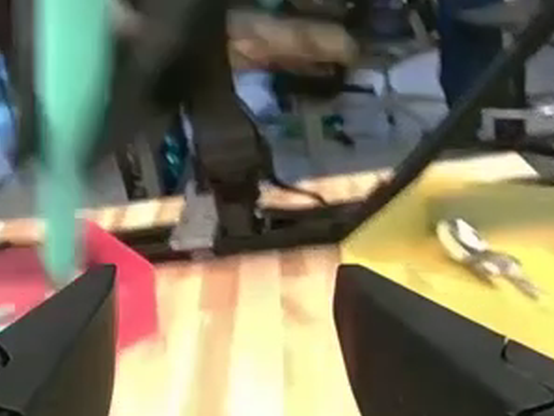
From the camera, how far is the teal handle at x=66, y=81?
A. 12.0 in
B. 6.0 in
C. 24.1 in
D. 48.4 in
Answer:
B
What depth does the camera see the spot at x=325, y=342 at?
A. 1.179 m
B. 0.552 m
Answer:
B
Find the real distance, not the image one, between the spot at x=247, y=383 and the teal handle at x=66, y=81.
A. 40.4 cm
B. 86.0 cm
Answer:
A
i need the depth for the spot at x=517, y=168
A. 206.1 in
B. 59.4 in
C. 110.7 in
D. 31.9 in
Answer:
D
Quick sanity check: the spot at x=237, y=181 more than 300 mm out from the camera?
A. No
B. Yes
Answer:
B
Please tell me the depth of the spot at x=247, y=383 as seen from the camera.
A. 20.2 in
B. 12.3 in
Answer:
A
